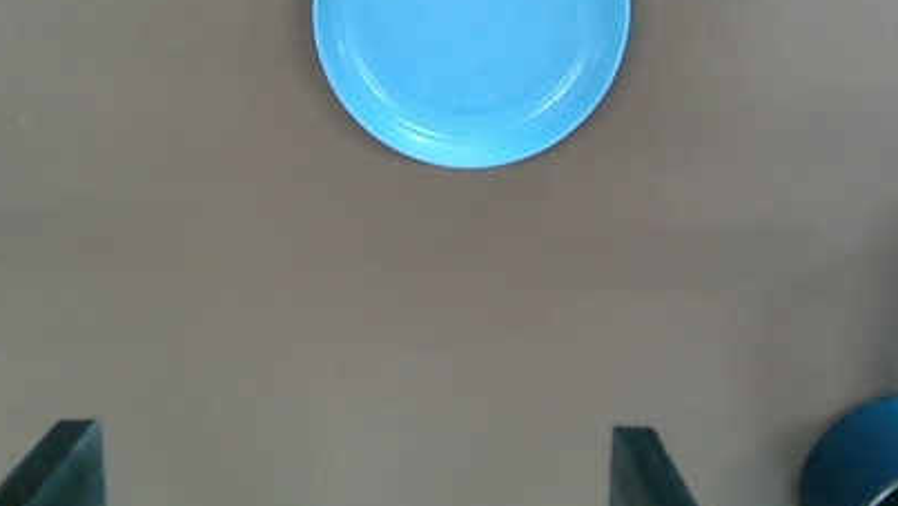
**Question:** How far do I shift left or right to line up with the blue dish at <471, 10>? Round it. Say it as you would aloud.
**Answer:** Right: five centimetres.

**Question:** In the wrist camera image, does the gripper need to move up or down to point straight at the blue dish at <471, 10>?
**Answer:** Up.

